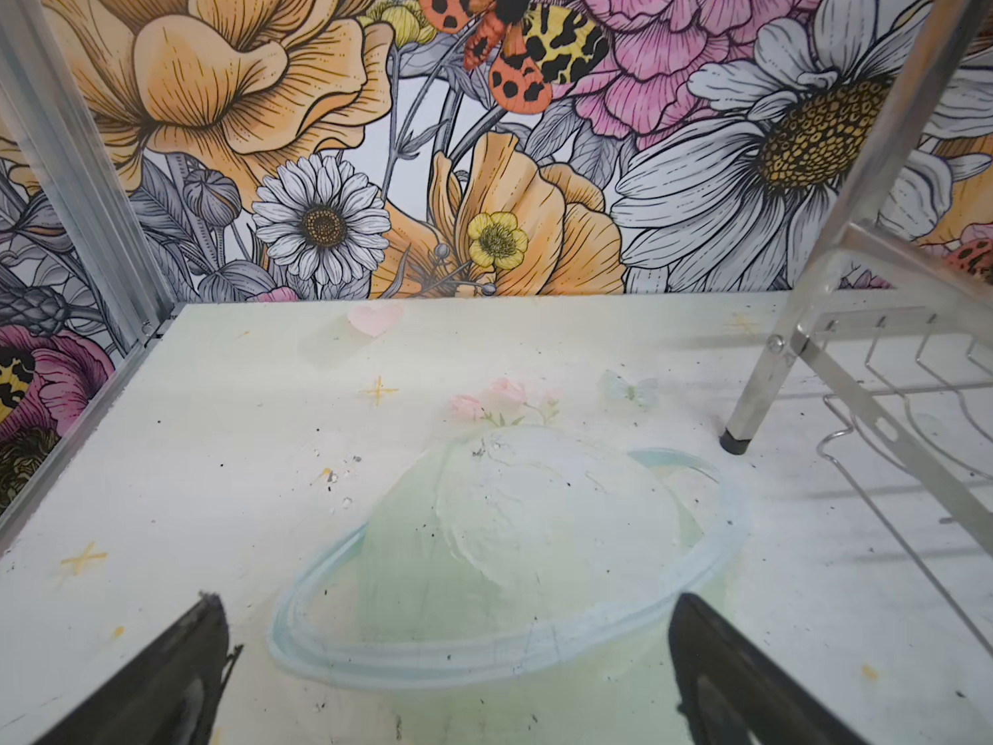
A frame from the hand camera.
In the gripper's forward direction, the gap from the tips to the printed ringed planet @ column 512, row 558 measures 11.7 centimetres.
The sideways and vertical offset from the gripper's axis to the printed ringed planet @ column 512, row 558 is 3.6 centimetres to the right and 11.1 centimetres down.
